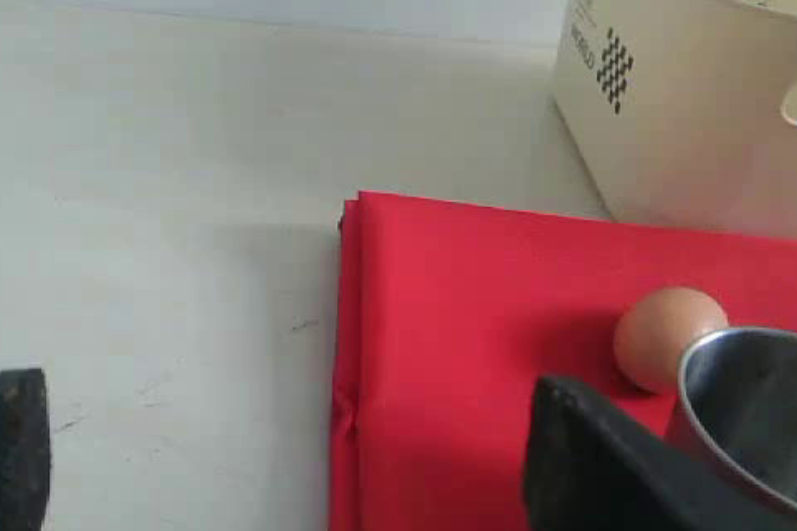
Input: Between the red cloth at (467, 300) and the cup, which object is the closer one to the gripper's fingertips?
Output: the cup
Input: To reach the egg, which vertical direction in the picture must the cup travel?
Output: up
Input: Hey, are your fingertips off to the left of the egg? Return a boolean.
Output: true
Input: Advancing 14 cm: do the gripper fingertips stop short of the egg? Return a boolean.
Output: true
